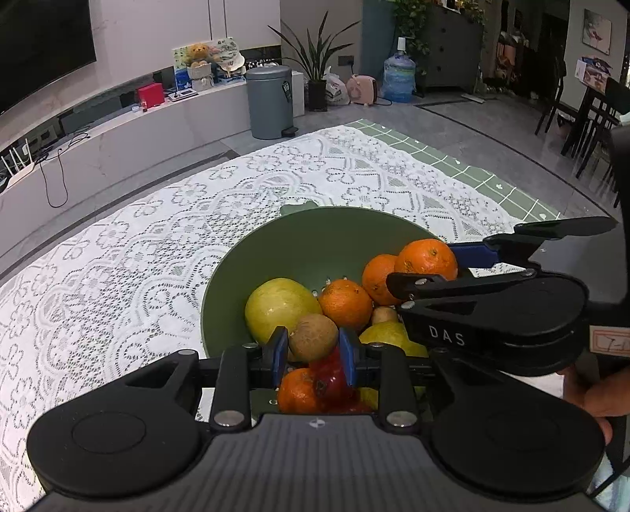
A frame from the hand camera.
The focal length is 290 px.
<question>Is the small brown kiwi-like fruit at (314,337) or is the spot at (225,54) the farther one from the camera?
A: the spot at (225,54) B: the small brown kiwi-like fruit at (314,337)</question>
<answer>A</answer>
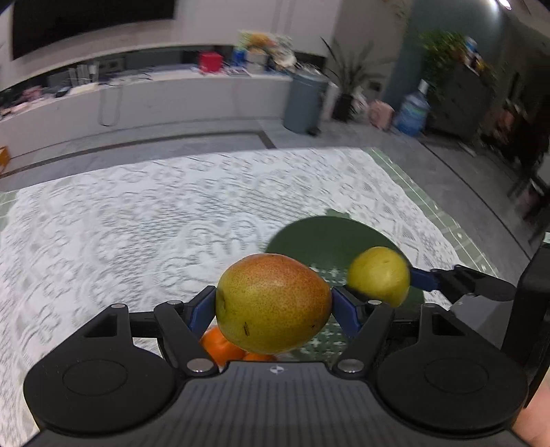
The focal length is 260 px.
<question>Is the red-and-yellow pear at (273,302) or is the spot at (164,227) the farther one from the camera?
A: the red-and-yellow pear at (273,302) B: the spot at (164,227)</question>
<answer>B</answer>
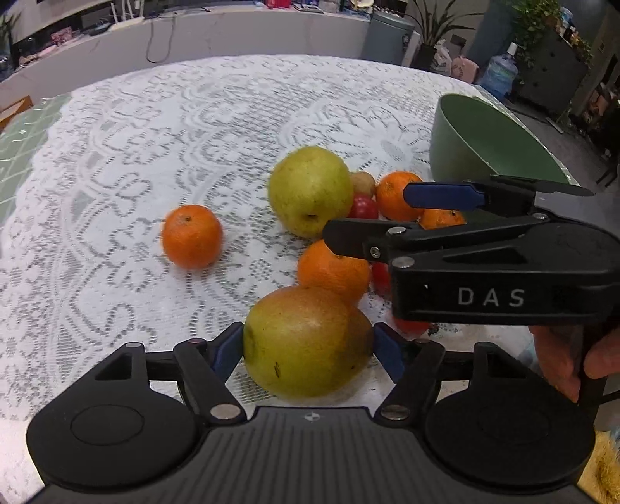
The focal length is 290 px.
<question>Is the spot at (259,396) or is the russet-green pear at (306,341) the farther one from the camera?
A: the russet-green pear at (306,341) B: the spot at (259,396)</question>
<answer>B</answer>
